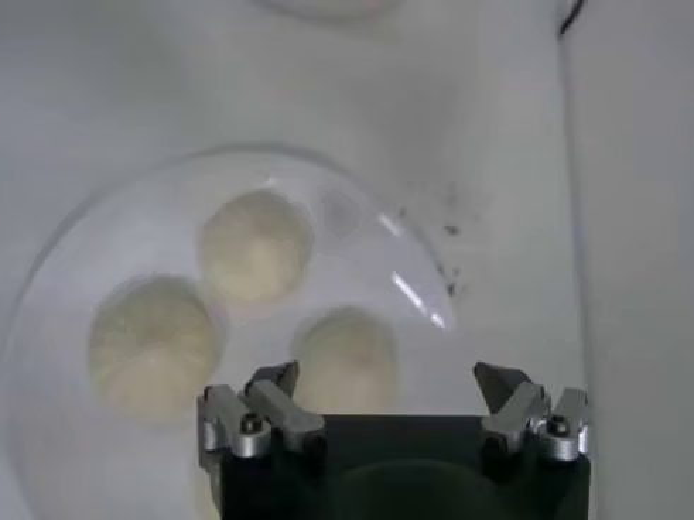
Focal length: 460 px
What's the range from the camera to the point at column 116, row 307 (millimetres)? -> approx. 320 mm
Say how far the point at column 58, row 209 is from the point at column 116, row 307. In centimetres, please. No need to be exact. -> approx. 8 cm
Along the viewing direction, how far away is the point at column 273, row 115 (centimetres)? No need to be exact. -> approx. 37 cm
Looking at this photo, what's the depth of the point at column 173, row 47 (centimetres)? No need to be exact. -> approx. 36 cm
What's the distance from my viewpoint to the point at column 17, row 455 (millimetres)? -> approx. 300 mm
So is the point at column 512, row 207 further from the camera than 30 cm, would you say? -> yes
